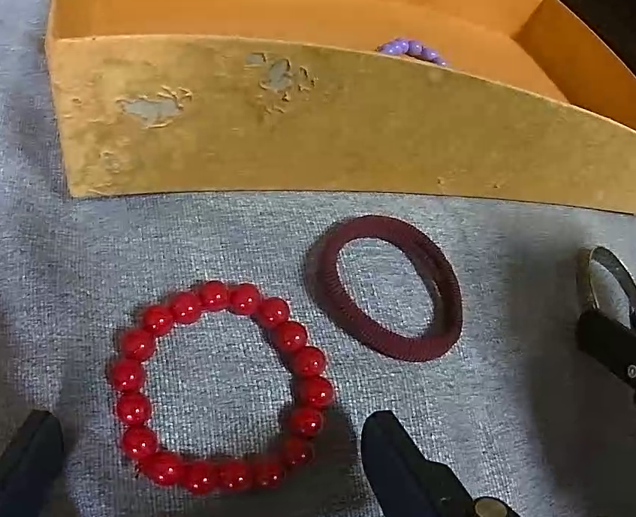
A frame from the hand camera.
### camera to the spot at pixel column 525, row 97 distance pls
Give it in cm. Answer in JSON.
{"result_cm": 14.8}

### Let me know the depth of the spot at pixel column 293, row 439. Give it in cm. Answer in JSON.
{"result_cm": 12.0}

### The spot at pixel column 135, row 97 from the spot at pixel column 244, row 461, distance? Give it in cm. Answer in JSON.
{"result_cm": 10.2}

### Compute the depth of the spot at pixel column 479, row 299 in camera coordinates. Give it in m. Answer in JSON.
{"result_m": 0.169}

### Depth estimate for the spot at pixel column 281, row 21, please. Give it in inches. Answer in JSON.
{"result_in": 9.5}

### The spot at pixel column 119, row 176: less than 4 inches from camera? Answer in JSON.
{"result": false}

